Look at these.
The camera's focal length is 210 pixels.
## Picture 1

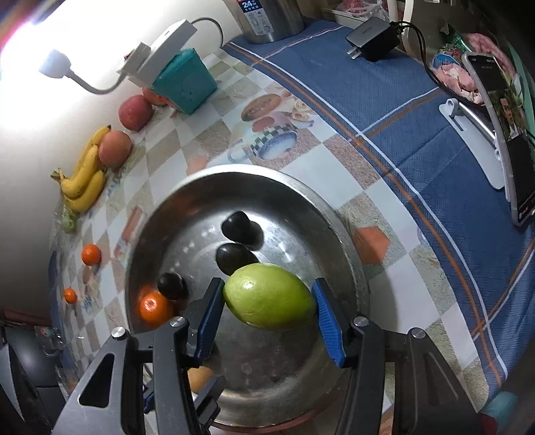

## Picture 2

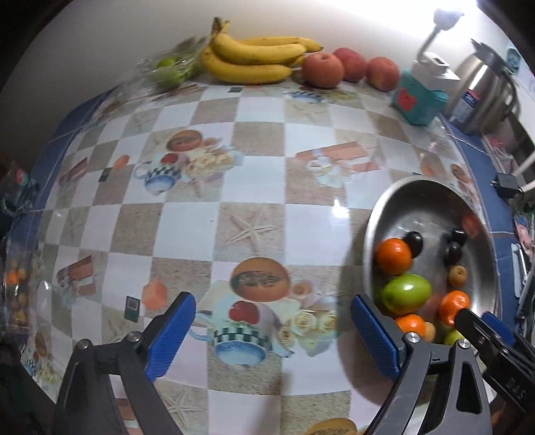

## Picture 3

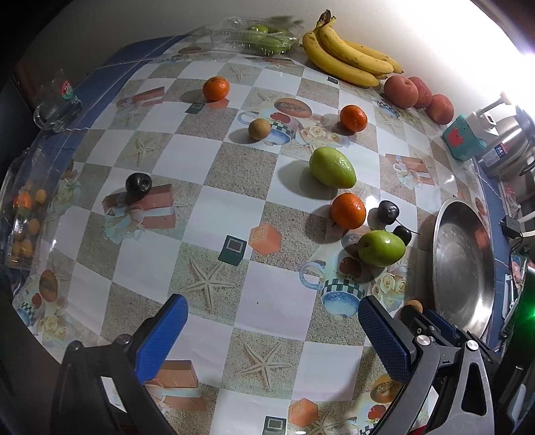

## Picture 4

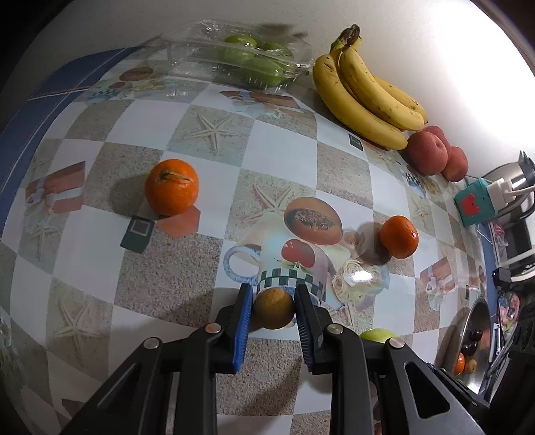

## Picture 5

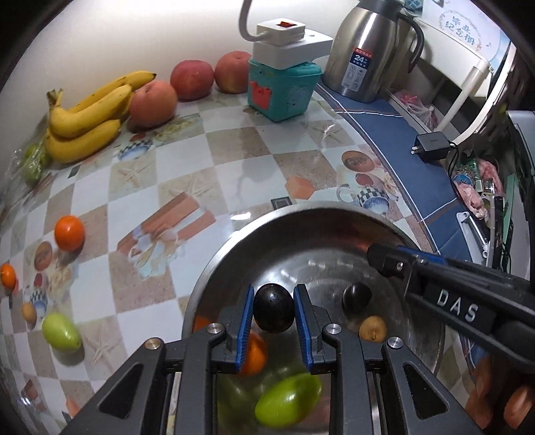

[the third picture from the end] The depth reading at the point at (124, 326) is 14.9 cm.
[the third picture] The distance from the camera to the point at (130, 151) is 19.8 cm.
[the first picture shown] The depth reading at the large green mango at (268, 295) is 9.8 cm.
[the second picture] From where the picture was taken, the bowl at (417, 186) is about 18.7 cm away.
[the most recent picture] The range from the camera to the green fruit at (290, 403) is 10.5 cm.
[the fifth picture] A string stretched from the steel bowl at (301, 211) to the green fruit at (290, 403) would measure 14.7 cm.
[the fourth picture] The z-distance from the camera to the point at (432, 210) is 23.3 cm.
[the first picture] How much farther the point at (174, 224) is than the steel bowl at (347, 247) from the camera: 8.3 cm.
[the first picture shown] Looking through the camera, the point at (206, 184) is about 17.9 cm away.
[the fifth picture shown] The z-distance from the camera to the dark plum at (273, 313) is 10.4 cm.
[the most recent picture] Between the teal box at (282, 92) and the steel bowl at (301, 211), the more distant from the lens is the teal box.
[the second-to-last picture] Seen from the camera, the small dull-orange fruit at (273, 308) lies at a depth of 11.0 cm.
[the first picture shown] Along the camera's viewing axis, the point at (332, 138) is 17.2 cm out.
